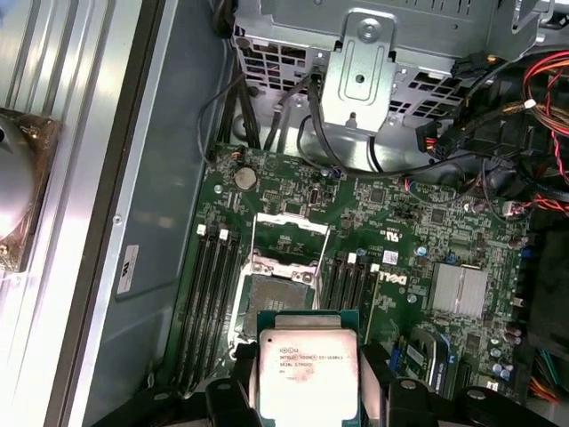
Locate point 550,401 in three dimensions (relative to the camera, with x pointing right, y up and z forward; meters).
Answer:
(0.216, -0.149, 0.283)

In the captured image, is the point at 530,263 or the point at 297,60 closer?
the point at 297,60

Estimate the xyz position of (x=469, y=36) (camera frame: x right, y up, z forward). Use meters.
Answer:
(0.133, 0.130, 0.249)

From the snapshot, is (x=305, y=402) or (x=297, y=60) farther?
(x=297, y=60)

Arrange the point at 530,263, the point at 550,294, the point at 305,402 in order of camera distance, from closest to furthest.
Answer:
the point at 305,402 < the point at 550,294 < the point at 530,263

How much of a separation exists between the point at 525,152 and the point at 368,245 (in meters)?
0.142

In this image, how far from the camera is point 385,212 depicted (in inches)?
12.81

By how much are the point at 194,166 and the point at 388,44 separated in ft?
0.593

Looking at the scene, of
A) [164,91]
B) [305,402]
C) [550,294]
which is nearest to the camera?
[305,402]

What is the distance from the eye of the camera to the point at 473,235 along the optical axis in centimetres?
32.2

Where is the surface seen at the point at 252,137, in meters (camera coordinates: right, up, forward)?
(-0.032, 0.079, 0.343)

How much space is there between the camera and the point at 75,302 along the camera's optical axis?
17.6cm

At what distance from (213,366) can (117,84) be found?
0.967 ft

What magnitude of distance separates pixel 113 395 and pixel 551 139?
0.358 meters

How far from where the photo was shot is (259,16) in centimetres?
25.6

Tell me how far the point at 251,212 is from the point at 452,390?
24.3 cm

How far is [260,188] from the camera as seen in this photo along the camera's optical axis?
329mm

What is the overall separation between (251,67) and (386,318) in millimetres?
255

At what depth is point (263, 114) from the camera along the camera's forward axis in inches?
13.81

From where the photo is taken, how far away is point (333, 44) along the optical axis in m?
0.253

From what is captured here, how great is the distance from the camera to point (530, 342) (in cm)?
29.1

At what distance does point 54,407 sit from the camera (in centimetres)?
17.2
